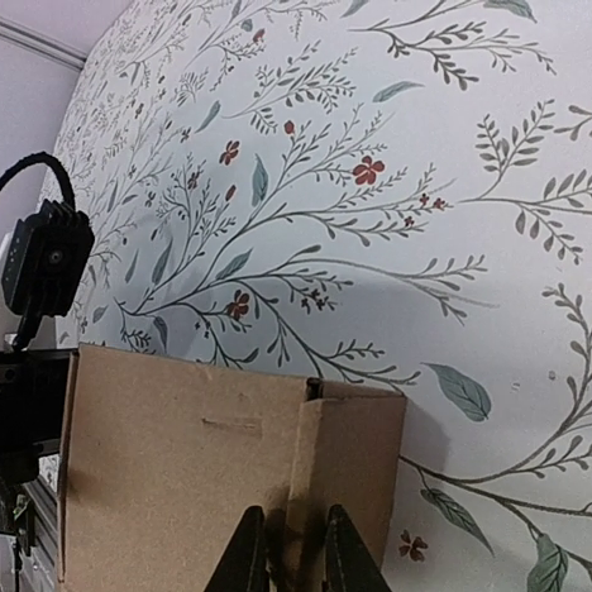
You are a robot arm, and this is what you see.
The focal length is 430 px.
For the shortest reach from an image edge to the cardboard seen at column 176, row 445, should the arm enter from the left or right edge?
left

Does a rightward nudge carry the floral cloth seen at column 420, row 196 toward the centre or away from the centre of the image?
away from the centre

